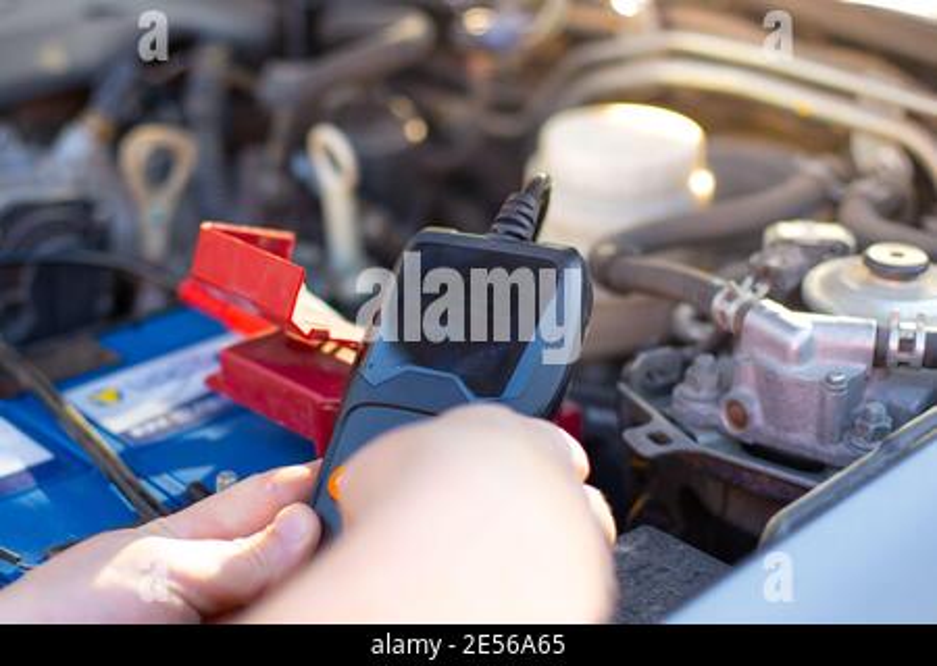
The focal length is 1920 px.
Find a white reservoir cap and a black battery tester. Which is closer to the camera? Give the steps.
White reservoir cap: at (619, 169), depth ≈ 107.3 cm
Black battery tester: at (467, 359), depth ≈ 76.4 cm
Compare the depths: 76.4 < 107.3
Answer: black battery tester
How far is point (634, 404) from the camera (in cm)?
90.5
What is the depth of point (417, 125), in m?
1.44
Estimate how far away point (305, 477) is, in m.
0.79
